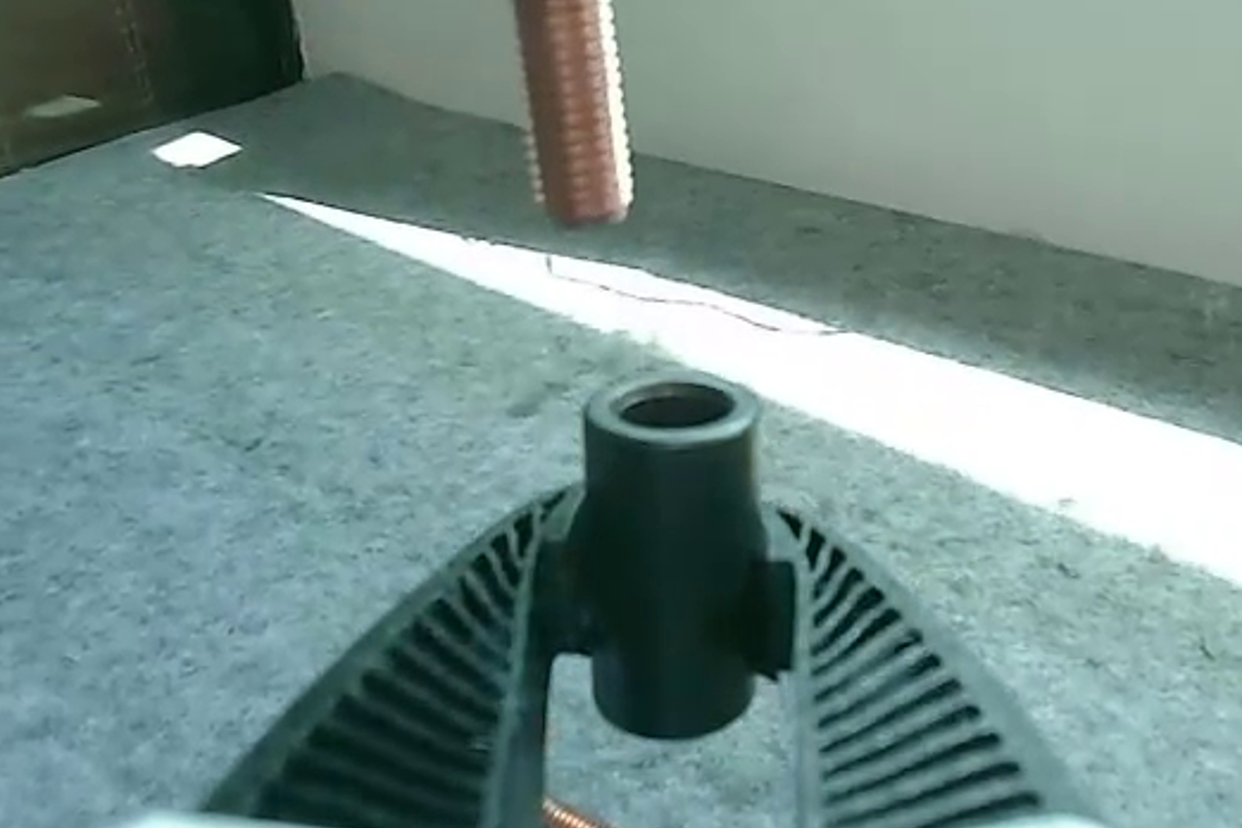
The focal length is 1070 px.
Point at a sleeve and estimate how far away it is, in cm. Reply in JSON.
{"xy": [669, 541], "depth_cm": 11.0}
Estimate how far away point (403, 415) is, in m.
0.39
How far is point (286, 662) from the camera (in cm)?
29.0
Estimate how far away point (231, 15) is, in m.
0.74
